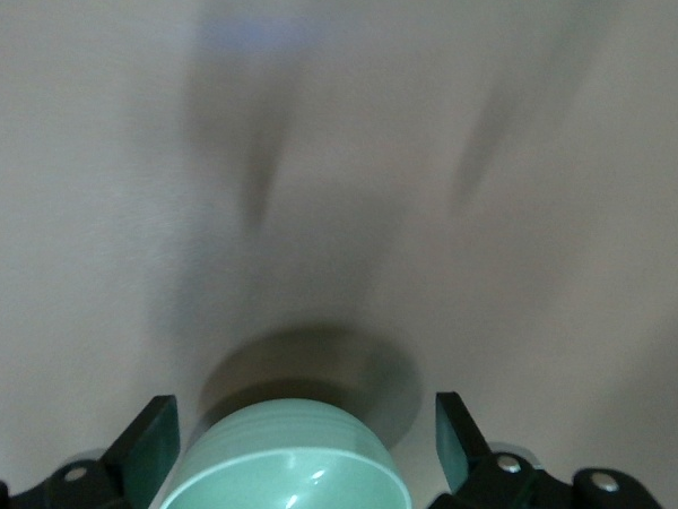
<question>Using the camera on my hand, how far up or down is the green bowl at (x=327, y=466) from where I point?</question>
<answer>Down 3.4 inches</answer>
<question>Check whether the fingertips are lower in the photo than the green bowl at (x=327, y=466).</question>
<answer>No</answer>
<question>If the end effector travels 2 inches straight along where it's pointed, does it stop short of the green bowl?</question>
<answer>Yes</answer>
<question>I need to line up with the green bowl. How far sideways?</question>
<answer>Right 0.2 inches</answer>
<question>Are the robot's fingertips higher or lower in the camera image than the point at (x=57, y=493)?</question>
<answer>Higher</answer>
